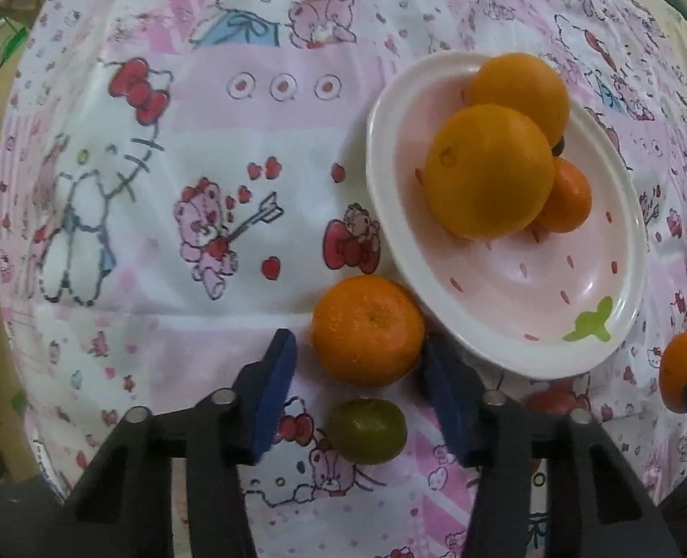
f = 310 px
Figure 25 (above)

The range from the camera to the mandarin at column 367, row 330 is 4.2 in.
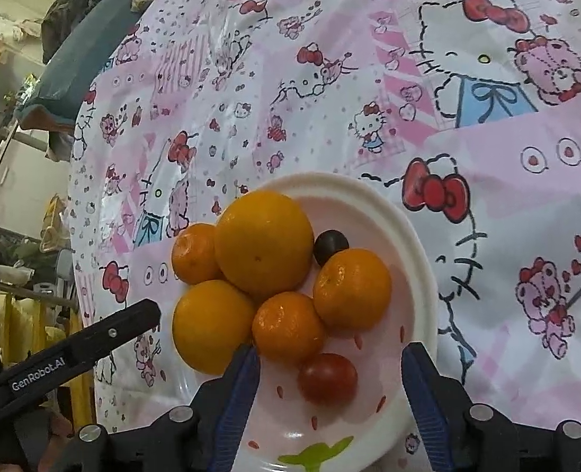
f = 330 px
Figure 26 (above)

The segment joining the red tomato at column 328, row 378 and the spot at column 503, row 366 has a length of 3.5 in.
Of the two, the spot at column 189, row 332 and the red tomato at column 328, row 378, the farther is the spot at column 189, row 332.
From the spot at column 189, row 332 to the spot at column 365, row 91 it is 7.9 in.
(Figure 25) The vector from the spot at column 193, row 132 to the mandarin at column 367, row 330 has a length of 4.8 in.
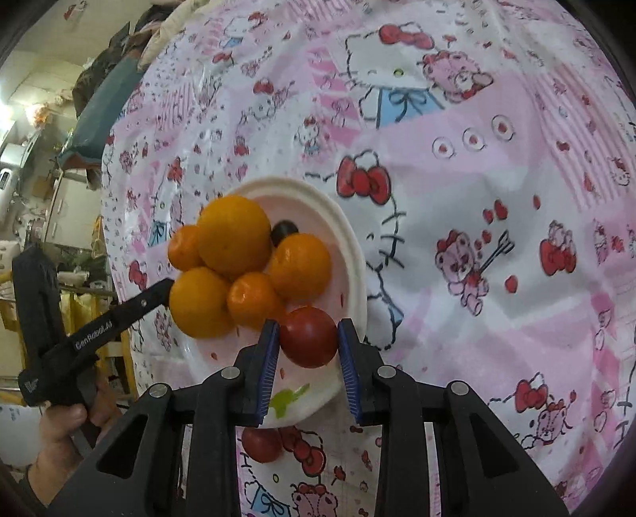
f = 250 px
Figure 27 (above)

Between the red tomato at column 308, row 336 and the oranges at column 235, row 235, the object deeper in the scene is the oranges.
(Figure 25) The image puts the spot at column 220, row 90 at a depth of 5.0 in.
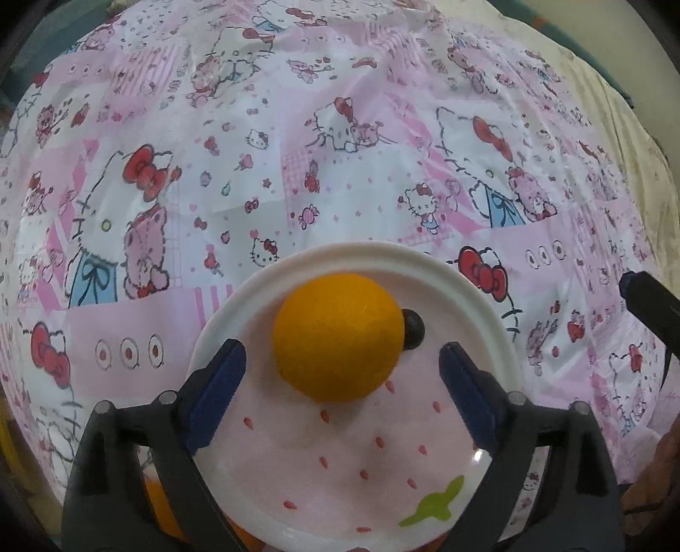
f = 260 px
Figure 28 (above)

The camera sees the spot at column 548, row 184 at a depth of 7.8 in.
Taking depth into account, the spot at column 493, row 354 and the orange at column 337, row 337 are 4.4 in apart.
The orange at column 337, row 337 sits 4.1 in from the camera.
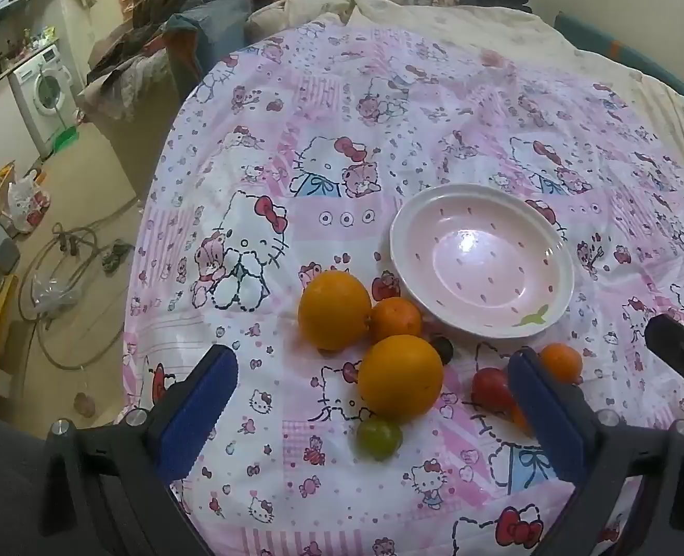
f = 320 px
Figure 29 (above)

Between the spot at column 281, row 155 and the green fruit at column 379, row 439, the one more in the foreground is the green fruit at column 379, row 439.
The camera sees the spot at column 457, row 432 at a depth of 8.4 in.
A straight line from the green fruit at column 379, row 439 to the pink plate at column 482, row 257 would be 8.6 in long.
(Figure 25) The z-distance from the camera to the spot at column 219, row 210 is 4.9 in.
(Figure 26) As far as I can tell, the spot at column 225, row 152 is 11.0 in from the camera.
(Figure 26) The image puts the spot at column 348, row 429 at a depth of 6.0 in.
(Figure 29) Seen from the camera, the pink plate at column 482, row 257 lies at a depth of 12.5 in.
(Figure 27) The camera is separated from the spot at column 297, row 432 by 6.4 in.
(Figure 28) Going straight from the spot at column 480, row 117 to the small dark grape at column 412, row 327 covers 9.4 in.
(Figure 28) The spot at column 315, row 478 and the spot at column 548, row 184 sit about 12.8 in from each other.
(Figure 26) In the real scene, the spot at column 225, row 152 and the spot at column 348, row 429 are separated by 9.2 in, point to point.
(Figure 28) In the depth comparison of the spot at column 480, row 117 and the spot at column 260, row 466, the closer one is the spot at column 260, row 466.
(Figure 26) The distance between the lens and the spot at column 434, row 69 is 7.3 in.
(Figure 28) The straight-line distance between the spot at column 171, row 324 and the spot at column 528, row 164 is 13.4 in.
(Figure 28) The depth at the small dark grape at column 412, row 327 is 5.8 in.
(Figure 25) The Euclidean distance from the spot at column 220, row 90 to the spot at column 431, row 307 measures 5.7 in.
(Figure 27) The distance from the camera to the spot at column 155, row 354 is 10.5 in.
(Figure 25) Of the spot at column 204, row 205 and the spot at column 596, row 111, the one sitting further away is the spot at column 596, row 111.
